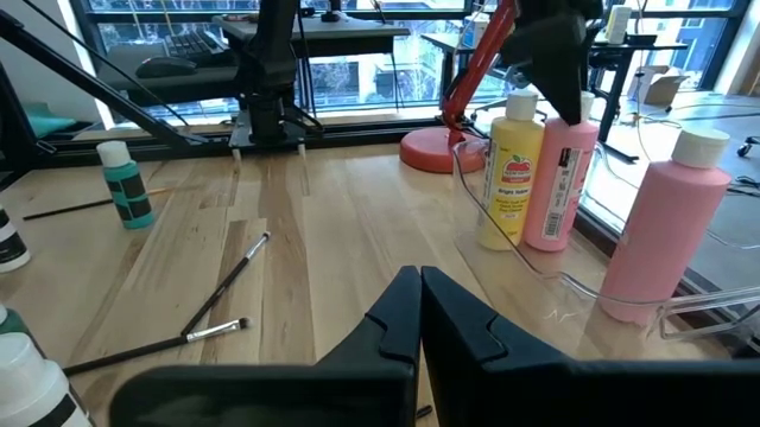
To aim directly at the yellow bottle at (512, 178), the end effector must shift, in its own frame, down.
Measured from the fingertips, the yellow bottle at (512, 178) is 291 mm away.
